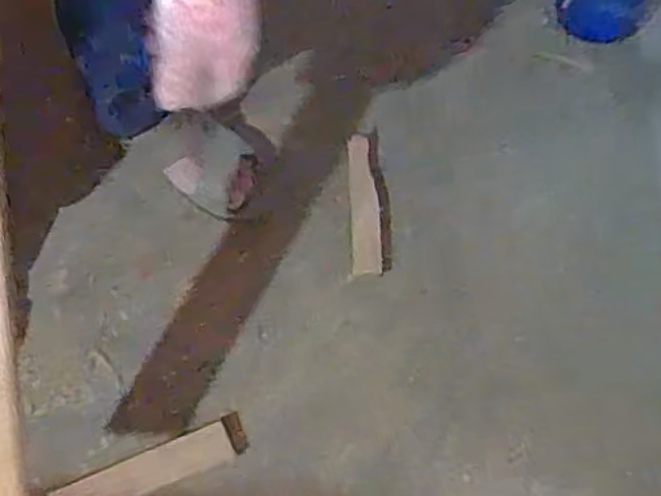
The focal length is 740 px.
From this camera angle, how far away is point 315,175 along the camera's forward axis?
2.936ft

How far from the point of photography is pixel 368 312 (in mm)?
814

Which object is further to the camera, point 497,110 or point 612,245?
point 497,110

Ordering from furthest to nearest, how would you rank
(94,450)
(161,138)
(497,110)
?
(497,110)
(161,138)
(94,450)

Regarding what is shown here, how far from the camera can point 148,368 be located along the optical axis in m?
0.761

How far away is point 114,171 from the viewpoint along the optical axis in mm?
834

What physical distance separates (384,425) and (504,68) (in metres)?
0.547

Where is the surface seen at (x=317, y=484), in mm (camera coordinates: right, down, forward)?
(-14, 232, 725)

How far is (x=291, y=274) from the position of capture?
83.2 cm

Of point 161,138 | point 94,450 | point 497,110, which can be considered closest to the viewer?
point 94,450

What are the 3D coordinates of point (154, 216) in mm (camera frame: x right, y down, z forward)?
(-203, -36, 834)

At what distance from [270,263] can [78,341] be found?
0.227 metres

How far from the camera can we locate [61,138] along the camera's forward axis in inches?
31.80

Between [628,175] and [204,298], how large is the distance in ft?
1.769

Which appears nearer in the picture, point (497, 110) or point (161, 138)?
point (161, 138)

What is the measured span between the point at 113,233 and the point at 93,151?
96 mm

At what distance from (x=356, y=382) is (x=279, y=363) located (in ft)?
0.268

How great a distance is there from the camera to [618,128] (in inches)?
39.15

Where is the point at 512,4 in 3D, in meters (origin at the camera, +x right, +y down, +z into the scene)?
(0.242, -0.332, 1.079)

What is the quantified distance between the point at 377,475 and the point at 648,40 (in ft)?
2.166

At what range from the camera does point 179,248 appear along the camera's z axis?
2.706 ft

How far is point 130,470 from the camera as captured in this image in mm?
705

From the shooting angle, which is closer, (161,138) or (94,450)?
(94,450)
